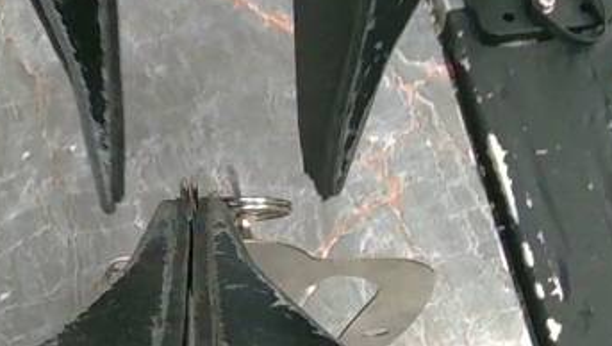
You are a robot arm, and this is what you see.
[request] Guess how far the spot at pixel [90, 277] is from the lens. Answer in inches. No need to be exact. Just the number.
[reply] 14
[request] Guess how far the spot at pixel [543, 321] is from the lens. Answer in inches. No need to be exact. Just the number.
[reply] 14
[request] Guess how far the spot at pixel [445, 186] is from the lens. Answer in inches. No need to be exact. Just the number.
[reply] 15
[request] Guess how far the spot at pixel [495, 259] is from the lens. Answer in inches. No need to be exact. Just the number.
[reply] 14
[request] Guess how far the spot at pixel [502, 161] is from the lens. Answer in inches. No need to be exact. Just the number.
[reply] 15
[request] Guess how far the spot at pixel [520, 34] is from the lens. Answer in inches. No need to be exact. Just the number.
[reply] 16
